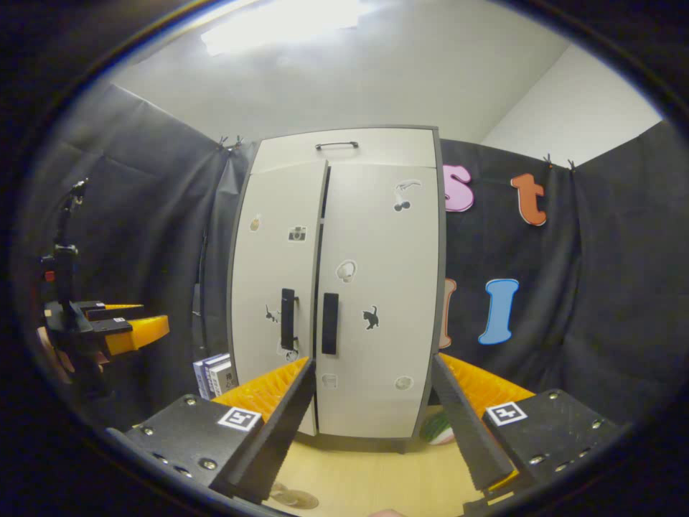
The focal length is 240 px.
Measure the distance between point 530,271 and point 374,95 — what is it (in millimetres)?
1942

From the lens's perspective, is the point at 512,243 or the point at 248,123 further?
the point at 248,123

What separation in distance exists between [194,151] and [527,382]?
1.898 meters

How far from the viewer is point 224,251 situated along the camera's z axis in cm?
84.3

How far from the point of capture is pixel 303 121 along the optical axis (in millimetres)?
1830

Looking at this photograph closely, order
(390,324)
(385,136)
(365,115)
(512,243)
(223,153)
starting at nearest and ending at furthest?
(390,324)
(385,136)
(512,243)
(223,153)
(365,115)

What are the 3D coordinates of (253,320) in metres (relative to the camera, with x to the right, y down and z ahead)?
(-0.225, 0.169, 0.513)

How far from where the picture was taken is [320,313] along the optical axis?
0.471 meters

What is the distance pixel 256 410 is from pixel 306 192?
50.0 centimetres

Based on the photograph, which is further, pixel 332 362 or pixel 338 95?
pixel 338 95

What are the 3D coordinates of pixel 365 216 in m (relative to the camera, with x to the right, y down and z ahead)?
(0.045, -0.103, 0.488)

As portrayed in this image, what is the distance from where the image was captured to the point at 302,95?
1495 mm

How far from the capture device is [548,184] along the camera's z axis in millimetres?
701

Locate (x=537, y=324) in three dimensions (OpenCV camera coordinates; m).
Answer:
(0.787, 0.306, 0.658)

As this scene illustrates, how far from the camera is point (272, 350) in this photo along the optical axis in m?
0.491

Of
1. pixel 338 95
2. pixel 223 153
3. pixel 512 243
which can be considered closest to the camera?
pixel 512 243

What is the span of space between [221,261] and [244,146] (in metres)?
0.649

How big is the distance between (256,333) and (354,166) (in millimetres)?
514

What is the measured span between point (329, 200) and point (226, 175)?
2.313 feet

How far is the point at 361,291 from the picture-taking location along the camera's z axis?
1.533ft

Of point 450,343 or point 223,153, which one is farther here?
point 223,153

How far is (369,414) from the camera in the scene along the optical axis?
1.443 feet

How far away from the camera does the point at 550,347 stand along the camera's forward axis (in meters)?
0.628
